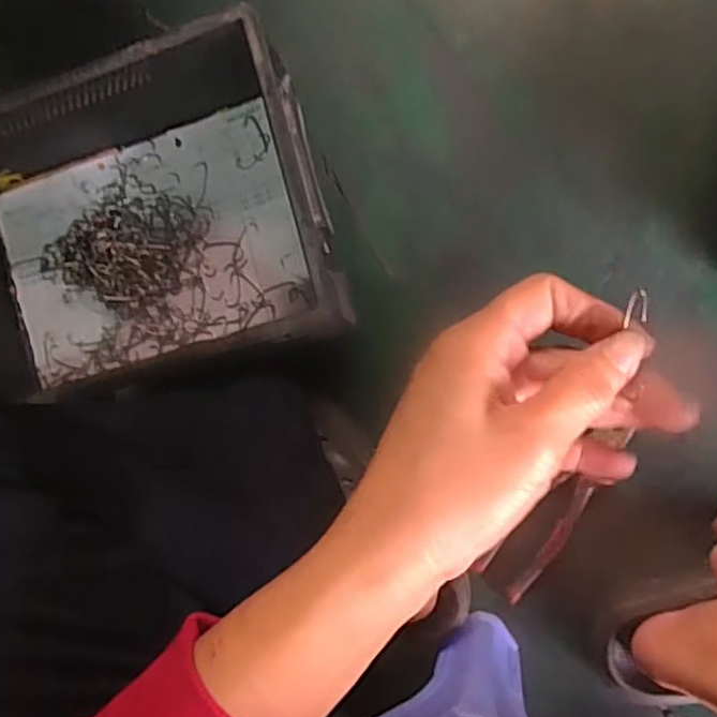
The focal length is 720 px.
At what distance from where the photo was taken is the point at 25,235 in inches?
27.75

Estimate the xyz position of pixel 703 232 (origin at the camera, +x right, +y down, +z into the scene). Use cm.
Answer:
(28.5, -10.4, 59.8)

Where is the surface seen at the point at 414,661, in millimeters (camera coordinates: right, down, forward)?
(41, 225, 521)

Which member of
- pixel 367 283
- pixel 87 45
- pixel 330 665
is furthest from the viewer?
pixel 87 45

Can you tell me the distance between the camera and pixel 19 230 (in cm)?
70.4

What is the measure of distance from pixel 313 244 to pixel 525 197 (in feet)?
0.712

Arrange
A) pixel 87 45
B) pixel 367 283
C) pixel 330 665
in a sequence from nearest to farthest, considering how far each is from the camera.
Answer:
pixel 330 665 → pixel 367 283 → pixel 87 45

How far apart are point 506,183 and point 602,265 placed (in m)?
0.112

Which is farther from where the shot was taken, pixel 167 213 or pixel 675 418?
pixel 167 213

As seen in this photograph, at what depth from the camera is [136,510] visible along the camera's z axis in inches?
13.89

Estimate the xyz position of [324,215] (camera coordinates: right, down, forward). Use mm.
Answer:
(-26, -106, 545)

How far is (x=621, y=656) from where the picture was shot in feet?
1.747

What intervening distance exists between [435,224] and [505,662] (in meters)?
0.371

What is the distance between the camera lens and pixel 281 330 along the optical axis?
1.751 feet

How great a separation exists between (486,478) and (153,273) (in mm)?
523

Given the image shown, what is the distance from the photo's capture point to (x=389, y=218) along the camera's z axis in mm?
646

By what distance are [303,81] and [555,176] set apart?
242 mm

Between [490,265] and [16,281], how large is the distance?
444 millimetres

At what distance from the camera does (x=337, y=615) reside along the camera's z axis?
21.7cm

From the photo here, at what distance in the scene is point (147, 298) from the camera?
2.190 feet

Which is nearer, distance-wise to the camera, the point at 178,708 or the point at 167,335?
the point at 178,708

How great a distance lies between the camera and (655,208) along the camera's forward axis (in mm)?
610

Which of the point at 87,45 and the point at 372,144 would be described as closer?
the point at 372,144
